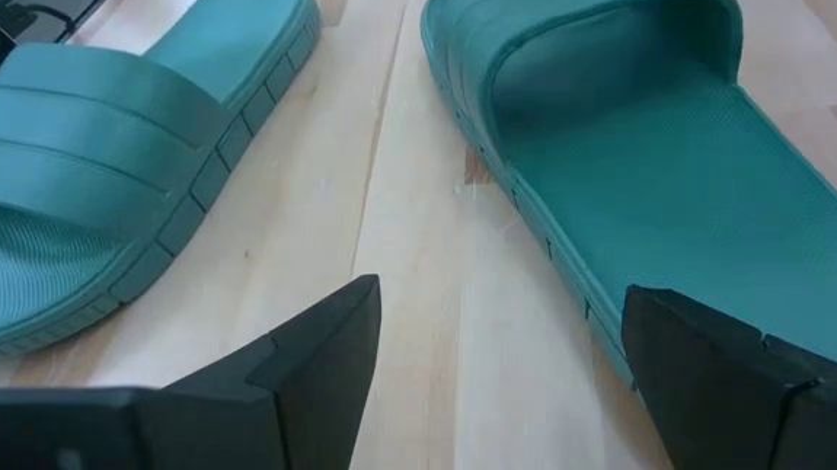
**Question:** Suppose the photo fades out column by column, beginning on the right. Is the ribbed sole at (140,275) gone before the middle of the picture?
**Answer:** No

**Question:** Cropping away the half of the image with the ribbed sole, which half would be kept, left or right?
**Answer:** Right

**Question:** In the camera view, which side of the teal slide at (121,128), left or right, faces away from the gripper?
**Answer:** Left

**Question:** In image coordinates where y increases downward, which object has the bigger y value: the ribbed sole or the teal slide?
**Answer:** The ribbed sole

